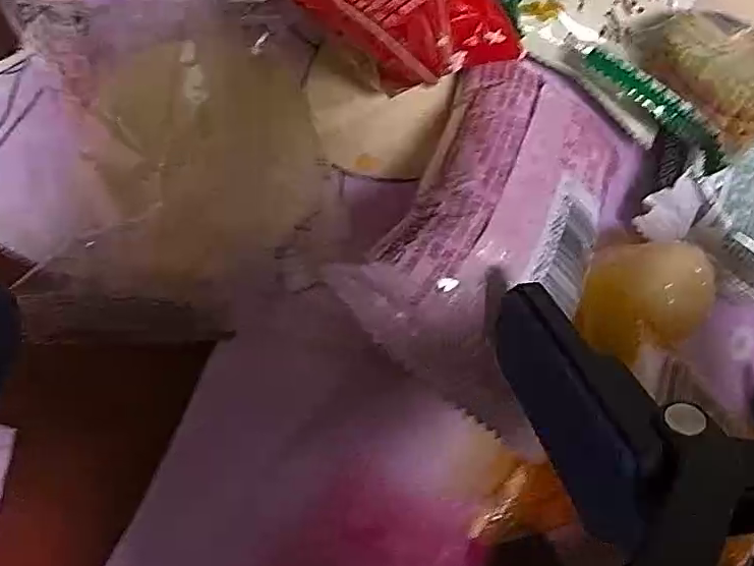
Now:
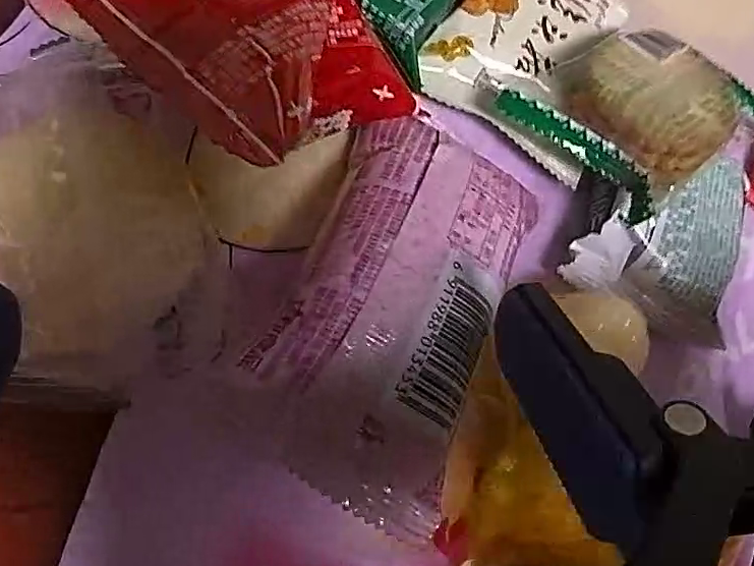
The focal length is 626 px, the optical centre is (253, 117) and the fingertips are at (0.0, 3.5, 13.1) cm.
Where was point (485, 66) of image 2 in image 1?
[571, 31]
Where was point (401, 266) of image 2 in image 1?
[521, 183]
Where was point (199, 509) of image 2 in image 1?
[297, 439]
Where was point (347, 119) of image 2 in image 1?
[460, 61]
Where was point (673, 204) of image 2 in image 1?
[737, 167]
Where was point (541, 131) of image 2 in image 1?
[624, 90]
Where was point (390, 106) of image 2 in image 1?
[499, 49]
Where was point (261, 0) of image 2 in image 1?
out of view
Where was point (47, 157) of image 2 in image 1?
[178, 77]
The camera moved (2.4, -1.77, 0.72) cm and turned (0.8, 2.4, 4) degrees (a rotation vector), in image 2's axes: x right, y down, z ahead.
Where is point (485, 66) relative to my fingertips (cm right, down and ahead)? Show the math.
Match in image 1: (571, 31)
Lens distortion: too large to triangulate
Depth ~ 18.3 cm
Right of the camera ~ 7.2 cm
Down from the camera ~ -1.6 cm
Offset = (right, down, depth) - fingertips = (7.2, -1.6, 18.3) - (0.0, 3.5, 13.1) = (7.2, -5.1, 5.2) cm
Between the fingers? no
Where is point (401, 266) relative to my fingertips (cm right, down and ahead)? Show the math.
Match in image 1: (521, 183)
Lens distortion: too large to triangulate
Depth ~ 12.7 cm
Right of the camera = (x - centre x) * depth / focal length = (401 - 253) * 12.7 / 626 = 3.0 cm
Down from the camera = (y - centre y) * depth / focal length = (266 - 117) * 12.7 / 626 = 3.0 cm
Offset = (right, down, depth) - fingertips = (3.0, 3.0, 12.7) - (0.0, 3.5, 13.1) = (3.0, -0.5, -0.4) cm
Between the fingers? maybe
